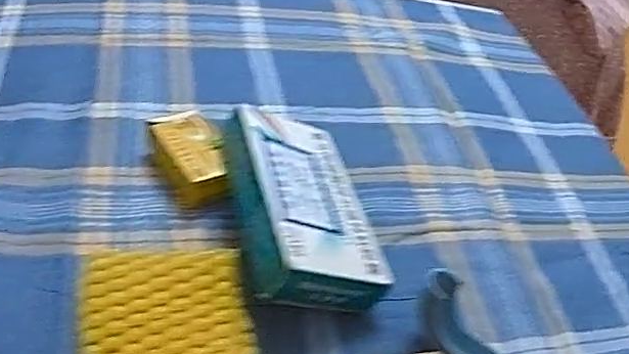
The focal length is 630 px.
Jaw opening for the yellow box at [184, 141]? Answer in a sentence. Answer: Measured across, the yellow box at [184, 141] comes to 2.8cm.
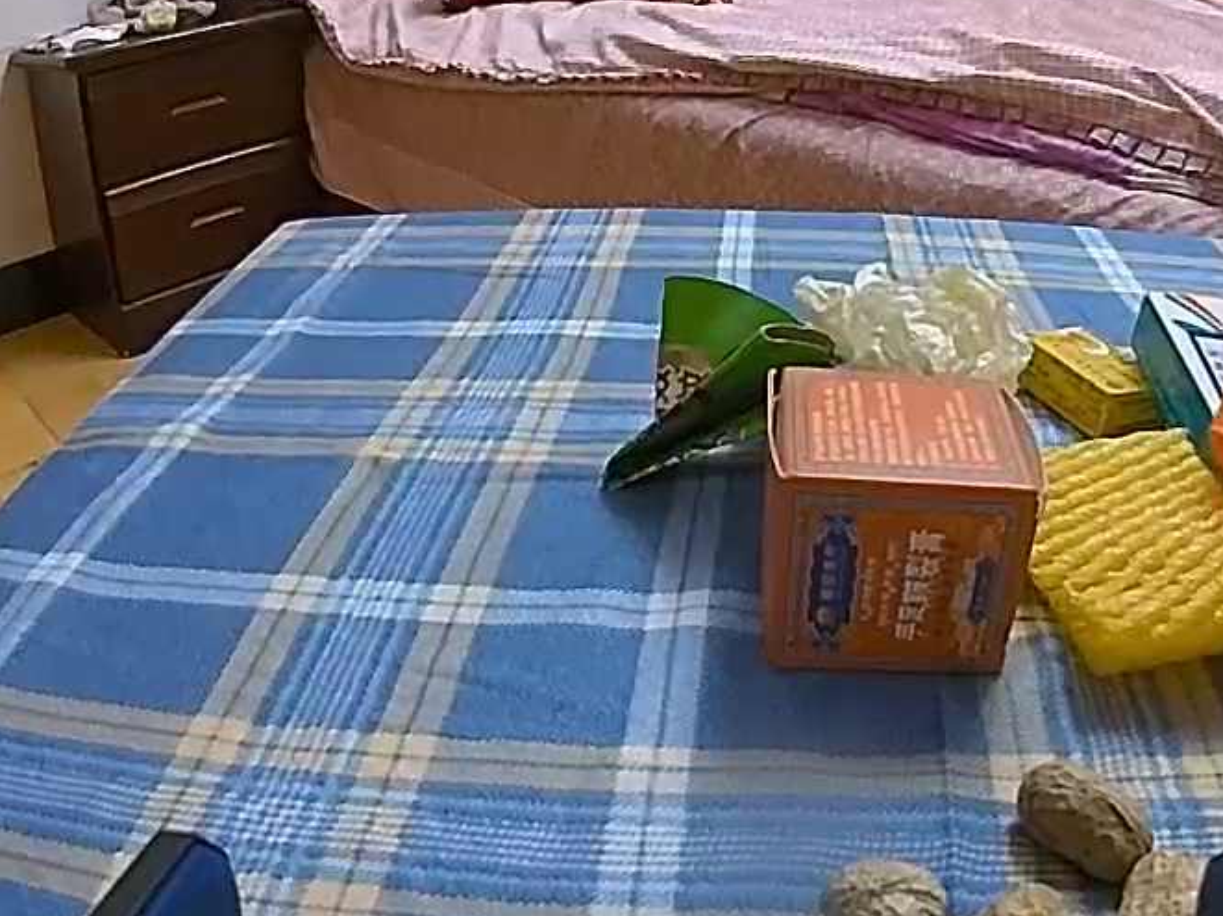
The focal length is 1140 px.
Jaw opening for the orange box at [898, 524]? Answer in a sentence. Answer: Measured across, the orange box at [898, 524] comes to 4.9cm.
